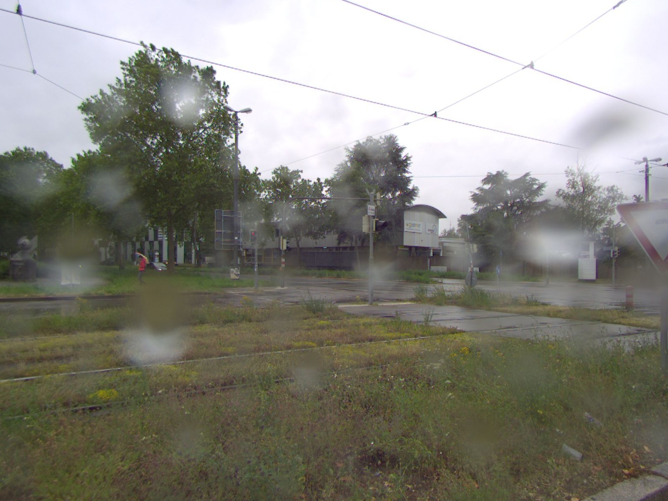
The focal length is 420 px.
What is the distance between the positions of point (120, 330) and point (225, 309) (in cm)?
297

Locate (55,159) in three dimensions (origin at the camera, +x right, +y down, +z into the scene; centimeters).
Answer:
(-4358, -1366, 6489)

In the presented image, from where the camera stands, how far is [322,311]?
1150 cm

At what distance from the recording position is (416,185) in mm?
57765

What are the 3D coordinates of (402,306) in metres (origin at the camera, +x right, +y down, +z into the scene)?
(2.11, 1.66, 13.14)

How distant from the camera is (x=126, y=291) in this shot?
51.8ft

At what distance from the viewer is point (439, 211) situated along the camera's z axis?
65452 mm

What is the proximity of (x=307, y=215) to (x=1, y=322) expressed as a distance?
159ft

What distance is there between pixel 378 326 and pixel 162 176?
30.1m

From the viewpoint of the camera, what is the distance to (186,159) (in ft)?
104

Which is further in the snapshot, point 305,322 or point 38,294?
point 38,294

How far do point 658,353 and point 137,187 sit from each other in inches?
1292

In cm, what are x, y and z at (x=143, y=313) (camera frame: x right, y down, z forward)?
(-426, 135, 932)

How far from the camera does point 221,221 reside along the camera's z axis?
28681 mm

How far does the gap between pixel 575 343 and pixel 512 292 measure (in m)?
9.98

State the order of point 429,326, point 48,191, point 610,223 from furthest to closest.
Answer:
point 48,191, point 429,326, point 610,223

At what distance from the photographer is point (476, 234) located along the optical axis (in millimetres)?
51137

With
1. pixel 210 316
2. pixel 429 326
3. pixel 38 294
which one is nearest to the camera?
pixel 429 326

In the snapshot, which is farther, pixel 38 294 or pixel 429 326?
pixel 38 294

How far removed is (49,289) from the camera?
573 inches

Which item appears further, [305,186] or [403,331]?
[305,186]

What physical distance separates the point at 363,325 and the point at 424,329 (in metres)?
1.27

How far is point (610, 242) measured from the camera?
4.77 meters
